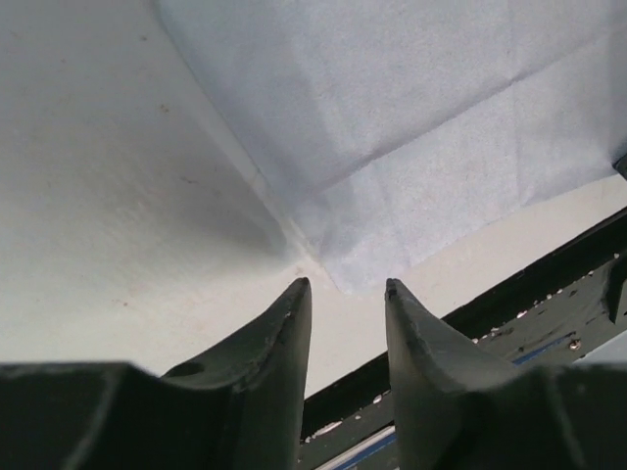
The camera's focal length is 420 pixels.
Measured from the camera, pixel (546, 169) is 6.7 inches away.
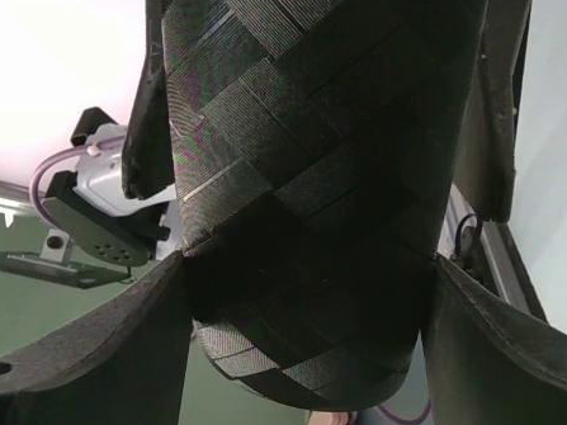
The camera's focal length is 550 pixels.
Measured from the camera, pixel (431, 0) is 3.7 inches away.
